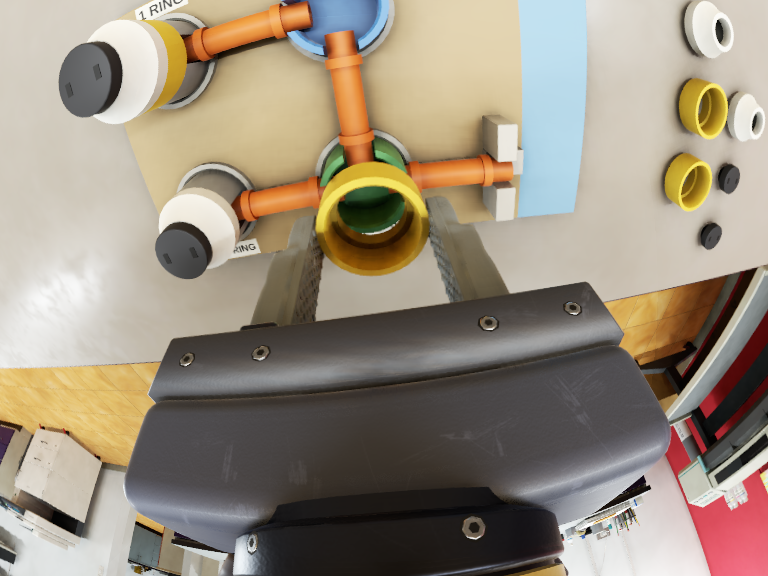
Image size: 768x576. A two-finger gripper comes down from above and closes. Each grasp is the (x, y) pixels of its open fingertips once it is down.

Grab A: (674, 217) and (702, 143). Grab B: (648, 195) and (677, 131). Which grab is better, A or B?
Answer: A

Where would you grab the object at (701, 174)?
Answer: [[665, 209], [696, 144]]

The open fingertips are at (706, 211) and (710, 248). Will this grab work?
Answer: Yes

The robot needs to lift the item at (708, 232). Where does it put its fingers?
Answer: [[695, 250], [718, 213]]

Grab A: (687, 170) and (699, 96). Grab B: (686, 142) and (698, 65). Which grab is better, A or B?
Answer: B

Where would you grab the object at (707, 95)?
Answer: [[687, 142], [702, 68]]

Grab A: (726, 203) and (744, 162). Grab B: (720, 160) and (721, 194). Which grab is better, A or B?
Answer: B

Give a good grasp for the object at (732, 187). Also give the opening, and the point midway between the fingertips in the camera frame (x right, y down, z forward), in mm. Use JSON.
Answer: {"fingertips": [[715, 197], [732, 153]], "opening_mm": 53, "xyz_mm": [355, -117, 225]}

